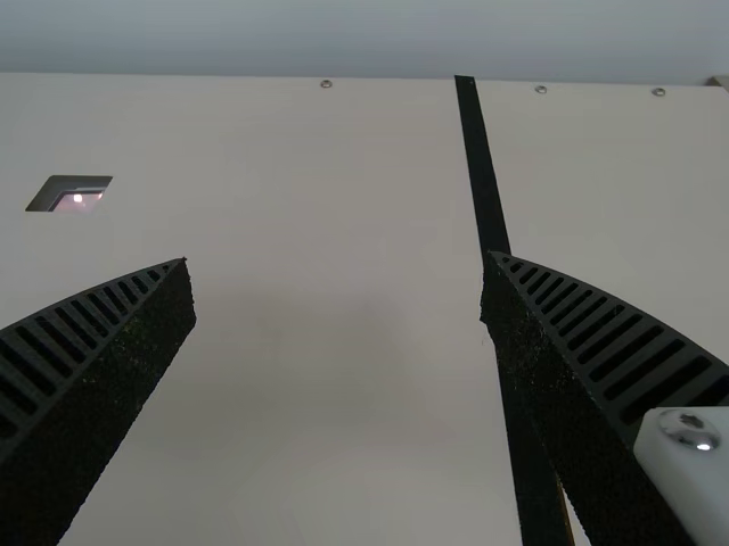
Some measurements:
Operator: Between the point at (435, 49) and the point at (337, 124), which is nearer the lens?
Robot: the point at (337, 124)
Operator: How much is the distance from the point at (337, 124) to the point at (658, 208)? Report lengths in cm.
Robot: 32.9 centimetres
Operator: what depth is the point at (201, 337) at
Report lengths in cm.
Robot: 32.3 centimetres
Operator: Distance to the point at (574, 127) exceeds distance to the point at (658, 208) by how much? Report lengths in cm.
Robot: 7.6 centimetres
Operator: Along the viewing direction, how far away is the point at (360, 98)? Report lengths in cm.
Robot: 52.1 centimetres
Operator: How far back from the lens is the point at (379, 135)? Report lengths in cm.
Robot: 47.5 centimetres
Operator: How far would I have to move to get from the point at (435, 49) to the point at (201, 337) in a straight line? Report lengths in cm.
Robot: 46.2 centimetres
